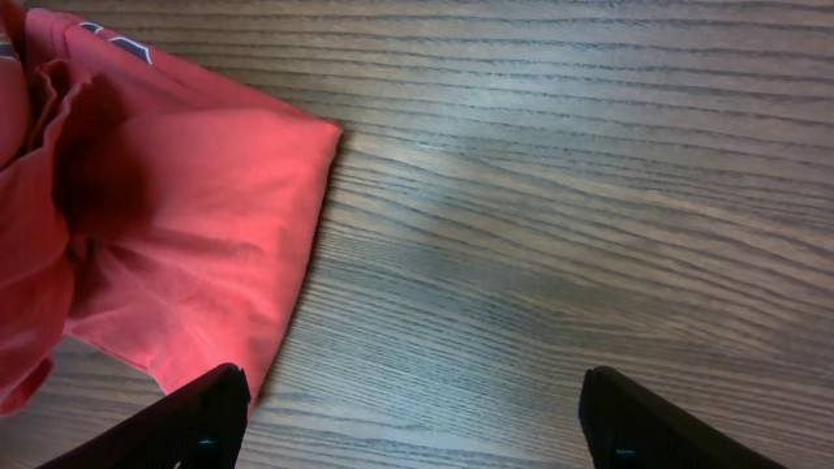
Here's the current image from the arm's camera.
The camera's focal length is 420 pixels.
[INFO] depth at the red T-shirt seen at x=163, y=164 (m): 0.236
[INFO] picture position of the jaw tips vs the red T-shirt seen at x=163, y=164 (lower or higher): lower
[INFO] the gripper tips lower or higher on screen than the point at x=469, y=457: higher
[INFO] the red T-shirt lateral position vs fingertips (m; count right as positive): -0.141
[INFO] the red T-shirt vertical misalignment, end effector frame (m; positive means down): -0.008
